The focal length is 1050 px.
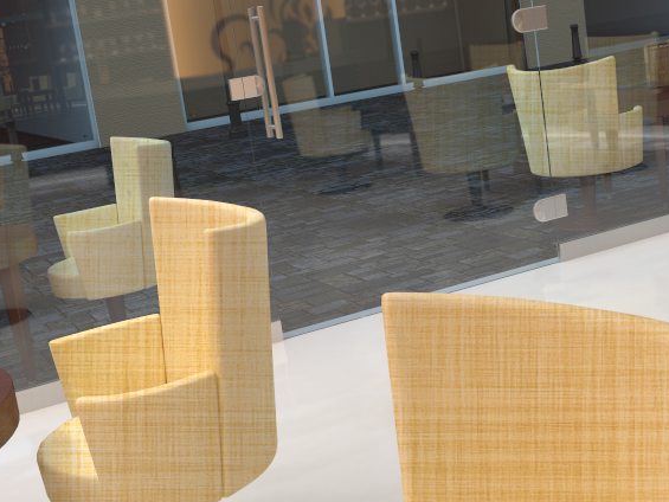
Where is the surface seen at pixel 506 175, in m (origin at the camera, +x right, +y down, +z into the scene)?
(0.89, -0.39, 5.42)

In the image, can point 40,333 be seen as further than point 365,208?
No

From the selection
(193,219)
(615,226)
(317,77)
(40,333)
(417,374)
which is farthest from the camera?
(615,226)

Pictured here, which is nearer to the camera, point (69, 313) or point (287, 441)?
point (287, 441)

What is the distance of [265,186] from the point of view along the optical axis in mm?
4843

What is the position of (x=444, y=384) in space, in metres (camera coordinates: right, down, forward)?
(0.17, 0.21, 1.66)

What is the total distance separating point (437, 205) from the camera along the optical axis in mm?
5263

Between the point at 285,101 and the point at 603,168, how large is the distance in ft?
6.26

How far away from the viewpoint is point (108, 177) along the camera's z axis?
4518 millimetres

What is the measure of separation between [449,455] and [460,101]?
375 cm

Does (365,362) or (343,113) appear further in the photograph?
(343,113)

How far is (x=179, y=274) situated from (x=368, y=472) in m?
0.94

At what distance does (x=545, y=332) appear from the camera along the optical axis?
5.18 ft

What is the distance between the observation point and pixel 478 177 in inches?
210

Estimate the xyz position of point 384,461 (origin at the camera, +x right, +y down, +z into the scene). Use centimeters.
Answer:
(16, 69, 351)

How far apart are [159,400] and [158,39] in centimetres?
246

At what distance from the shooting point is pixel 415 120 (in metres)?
5.14

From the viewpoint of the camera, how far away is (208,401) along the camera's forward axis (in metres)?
2.50

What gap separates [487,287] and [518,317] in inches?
150

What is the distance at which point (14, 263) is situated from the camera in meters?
4.40

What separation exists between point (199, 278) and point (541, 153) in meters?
2.94

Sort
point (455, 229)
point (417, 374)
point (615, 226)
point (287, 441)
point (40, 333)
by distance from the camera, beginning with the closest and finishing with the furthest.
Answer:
point (417, 374), point (287, 441), point (40, 333), point (455, 229), point (615, 226)

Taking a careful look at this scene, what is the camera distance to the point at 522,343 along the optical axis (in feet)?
5.26
